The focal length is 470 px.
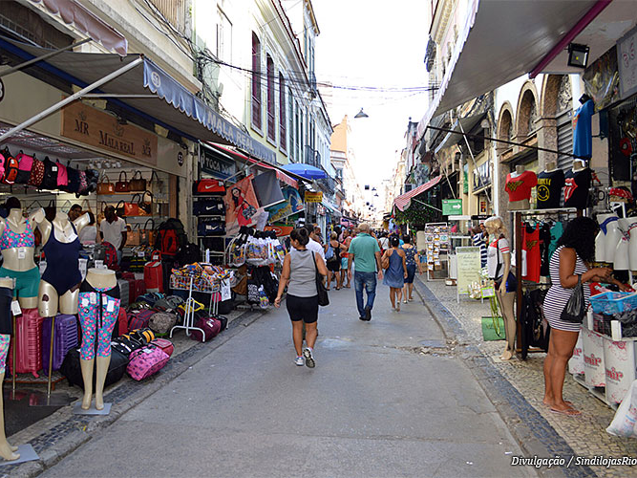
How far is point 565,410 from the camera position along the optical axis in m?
4.23

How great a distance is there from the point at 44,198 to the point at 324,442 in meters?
8.55

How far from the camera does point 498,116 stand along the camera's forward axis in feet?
42.0

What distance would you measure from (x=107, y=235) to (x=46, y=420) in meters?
6.24

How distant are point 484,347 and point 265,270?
4901 millimetres

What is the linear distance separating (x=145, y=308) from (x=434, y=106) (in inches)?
206

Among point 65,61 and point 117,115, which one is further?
point 117,115

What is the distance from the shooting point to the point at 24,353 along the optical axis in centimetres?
489

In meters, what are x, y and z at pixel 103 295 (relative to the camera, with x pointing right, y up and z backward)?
(-2.01, -0.53, -4.38)

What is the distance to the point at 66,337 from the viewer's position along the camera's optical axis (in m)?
5.03

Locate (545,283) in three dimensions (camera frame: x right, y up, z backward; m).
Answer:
(3.01, -0.59, -6.23)

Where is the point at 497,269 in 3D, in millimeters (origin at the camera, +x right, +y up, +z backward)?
(2332, -393, -6145)

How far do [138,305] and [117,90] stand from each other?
3238 millimetres

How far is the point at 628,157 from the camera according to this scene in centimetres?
546

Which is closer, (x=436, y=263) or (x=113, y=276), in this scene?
(x=113, y=276)

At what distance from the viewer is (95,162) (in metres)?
9.37

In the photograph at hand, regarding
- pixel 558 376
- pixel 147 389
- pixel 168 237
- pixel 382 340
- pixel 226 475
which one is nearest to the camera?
pixel 226 475

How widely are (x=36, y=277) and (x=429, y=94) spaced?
2517 centimetres

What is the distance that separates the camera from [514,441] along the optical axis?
3.85 meters

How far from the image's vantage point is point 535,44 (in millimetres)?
5067

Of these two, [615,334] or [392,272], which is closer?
[615,334]

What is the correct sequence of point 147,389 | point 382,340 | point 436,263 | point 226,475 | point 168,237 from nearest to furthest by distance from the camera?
point 226,475 < point 147,389 < point 382,340 < point 168,237 < point 436,263

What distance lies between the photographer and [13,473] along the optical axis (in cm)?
319
